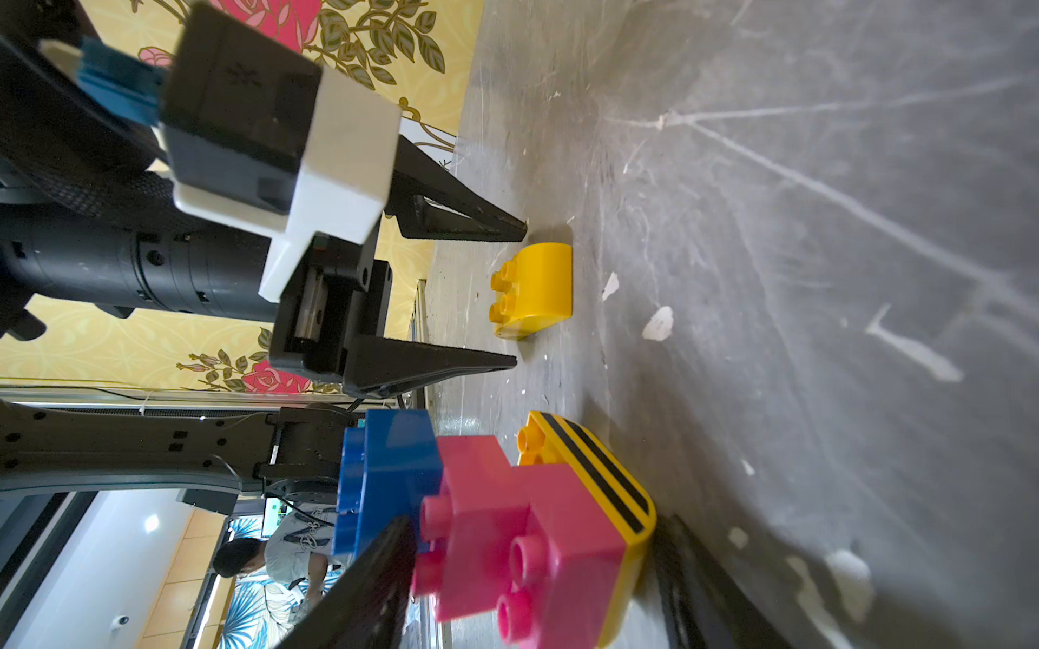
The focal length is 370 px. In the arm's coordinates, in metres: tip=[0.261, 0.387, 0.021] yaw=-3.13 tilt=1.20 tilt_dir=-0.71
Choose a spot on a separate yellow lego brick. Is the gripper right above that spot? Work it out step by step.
Separate yellow lego brick: pixel (532, 282)
Where the gripper would land: (609, 522)
Gap right in the image ~ -0.028 m
Gap up in the image ~ 0.074 m
Image right, in the arm's axes = (cos(yaw), sin(yaw)) = (cos(-3.13), sin(-3.13)) = (-1.000, -0.012)
Image up, in the arm's axes = (-sin(yaw), cos(yaw)) = (0.012, -1.000)
Move = gap right * image right + gap up * image up = -0.028 * (-1.000, -0.012) + 0.074 * (0.012, -1.000) = (0.029, -0.074) m
Target = tip + move = (0.261, 0.387) + (0.029, -0.074) = (0.290, 0.313) m
Distance to move = sqrt(0.029**2 + (-0.074)**2) = 0.079 m
Lined up (within 0.02 m)? 0.079 >= 0.02, so no
